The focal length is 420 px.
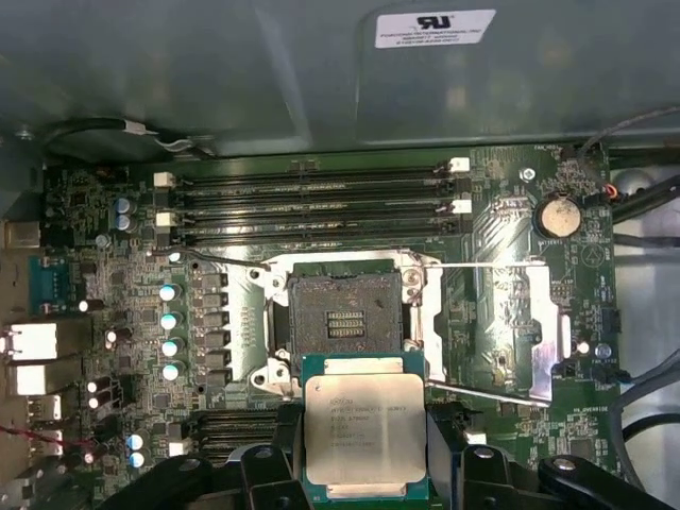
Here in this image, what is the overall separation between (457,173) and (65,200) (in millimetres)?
209

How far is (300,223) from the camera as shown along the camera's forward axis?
22.3 cm

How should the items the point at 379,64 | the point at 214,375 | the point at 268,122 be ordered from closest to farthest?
the point at 379,64 → the point at 268,122 → the point at 214,375

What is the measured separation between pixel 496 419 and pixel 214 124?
0.666ft

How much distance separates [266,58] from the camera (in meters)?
0.127

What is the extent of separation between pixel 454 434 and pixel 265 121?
0.143m

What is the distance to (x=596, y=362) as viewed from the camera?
8.67 inches

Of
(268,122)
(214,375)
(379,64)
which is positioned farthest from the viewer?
(214,375)

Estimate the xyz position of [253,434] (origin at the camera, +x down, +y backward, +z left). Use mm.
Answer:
(92, -221, 44)

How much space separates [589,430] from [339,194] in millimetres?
181

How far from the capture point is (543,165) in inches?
8.73

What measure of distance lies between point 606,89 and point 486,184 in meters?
0.072

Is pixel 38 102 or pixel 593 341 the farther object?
pixel 593 341

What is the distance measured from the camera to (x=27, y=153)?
18.0 centimetres

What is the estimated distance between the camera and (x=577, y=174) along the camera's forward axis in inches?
8.71

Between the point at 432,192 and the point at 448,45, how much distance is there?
102mm

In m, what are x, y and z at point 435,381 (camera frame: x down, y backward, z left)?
(0.060, -0.208, -0.048)

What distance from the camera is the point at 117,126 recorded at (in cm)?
17.5

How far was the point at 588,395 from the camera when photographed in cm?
22.0

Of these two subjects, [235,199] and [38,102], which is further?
[235,199]

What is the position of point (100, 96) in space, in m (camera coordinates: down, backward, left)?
(-0.059, -0.149, 0.085)

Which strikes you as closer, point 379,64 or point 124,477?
point 379,64

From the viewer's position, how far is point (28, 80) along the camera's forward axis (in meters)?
0.132
